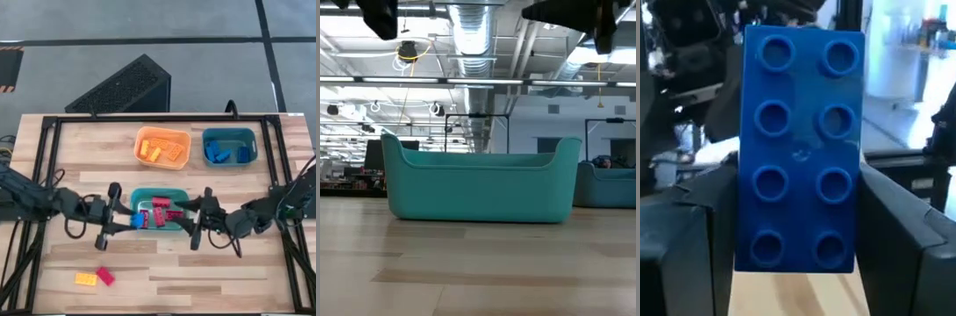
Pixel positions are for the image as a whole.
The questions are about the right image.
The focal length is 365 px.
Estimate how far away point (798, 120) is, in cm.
9.3
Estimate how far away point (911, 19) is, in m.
3.952
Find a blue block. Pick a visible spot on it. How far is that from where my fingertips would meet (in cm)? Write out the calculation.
Where the fingertips would meet: pixel (790, 184), depth ≈ 11.0 cm
Blue block: pixel (802, 148), depth ≈ 9.3 cm
Ahead = object depth - fingertip depth = 9.3 - 11.0 = -1.7 cm
Right of the fingertips ≈ 0.2 cm
Down from the fingertips ≈ -1.2 cm
Total distance = sqrt(ahead^2 + right^2 + down^2) = sqrt((-1.7)^2 + 0.2^2 + (-1.2)^2) = 2.1 cm
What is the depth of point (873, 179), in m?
0.090
